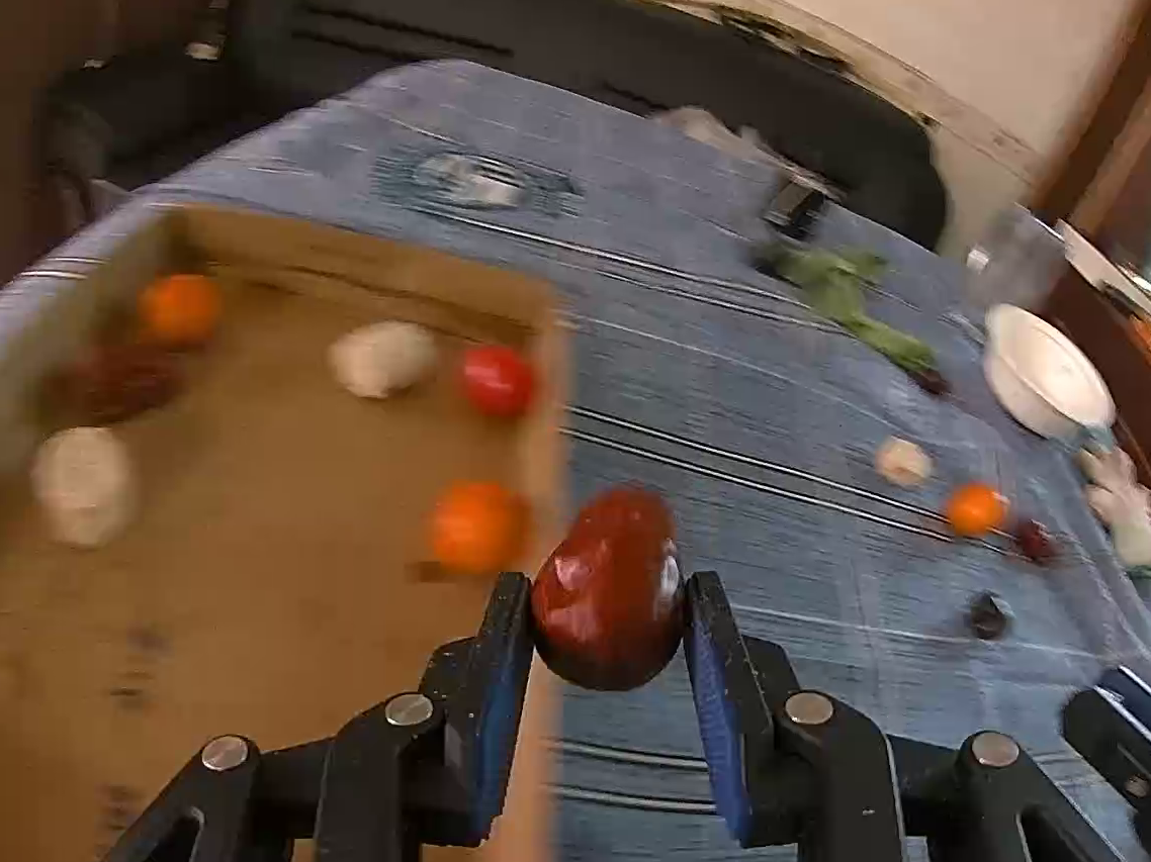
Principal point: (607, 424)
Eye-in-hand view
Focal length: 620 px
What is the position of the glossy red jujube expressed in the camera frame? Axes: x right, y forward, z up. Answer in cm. (0.0, 10.3, -3.0)
